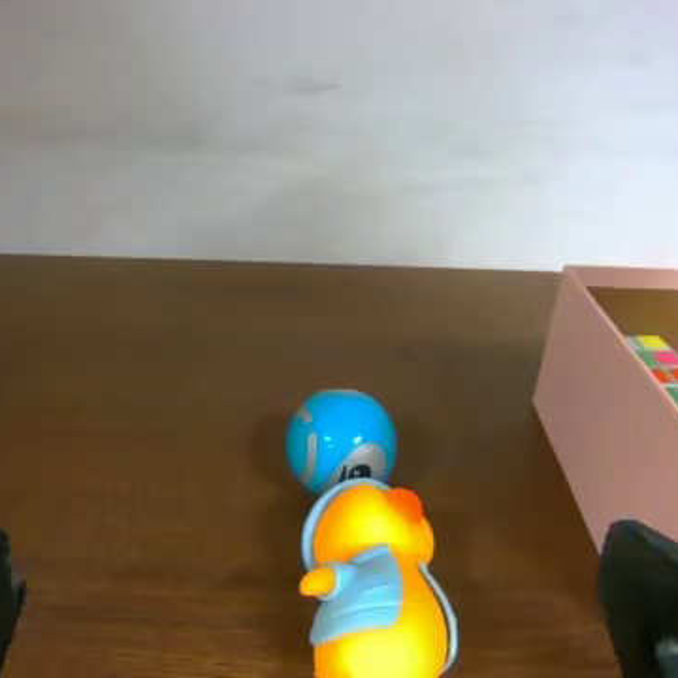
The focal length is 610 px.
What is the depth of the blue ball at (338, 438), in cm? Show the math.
Physical size ≈ 5.8 cm
Edge pixels: (286, 448), (394, 429)
Size in the image = sqrt((394 - 286)^2 + (448 - 429)^2) = 110 px
Depth = focal length * physical size / size in the image = 610 * 5.8 / 110 = 32.2 cm
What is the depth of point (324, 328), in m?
0.516
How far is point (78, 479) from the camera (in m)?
0.357
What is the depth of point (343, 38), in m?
0.532
